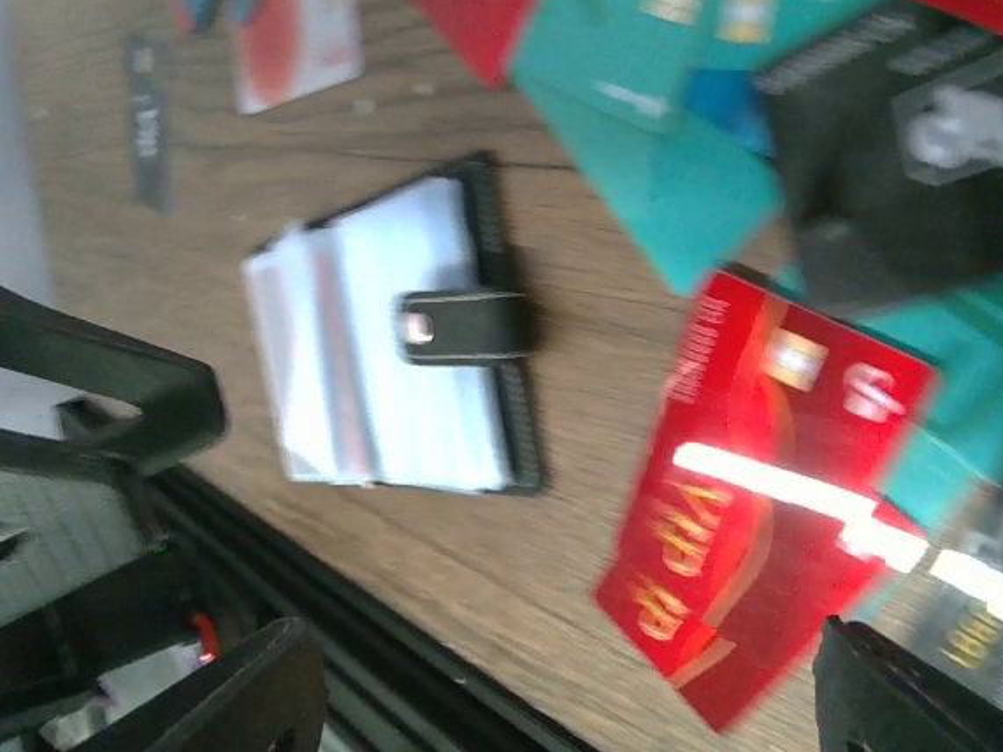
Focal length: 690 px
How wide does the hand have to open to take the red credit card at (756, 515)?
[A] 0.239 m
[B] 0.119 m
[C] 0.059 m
[C]

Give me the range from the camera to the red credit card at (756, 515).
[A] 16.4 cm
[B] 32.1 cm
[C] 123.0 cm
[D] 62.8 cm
[A]

